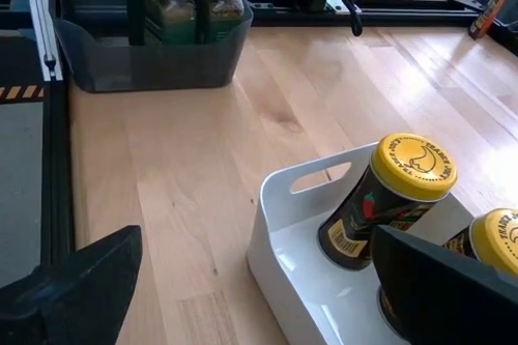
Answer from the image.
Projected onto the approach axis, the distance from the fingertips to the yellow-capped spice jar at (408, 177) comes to 8.4 centimeters.
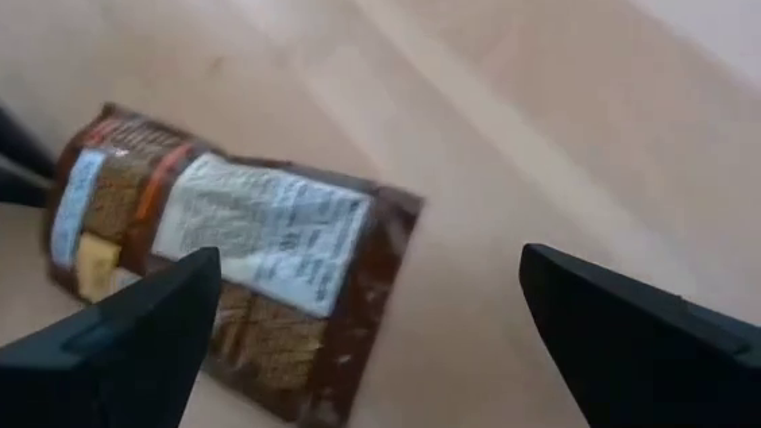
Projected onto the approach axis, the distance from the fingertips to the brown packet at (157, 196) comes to 4.1 centimeters.
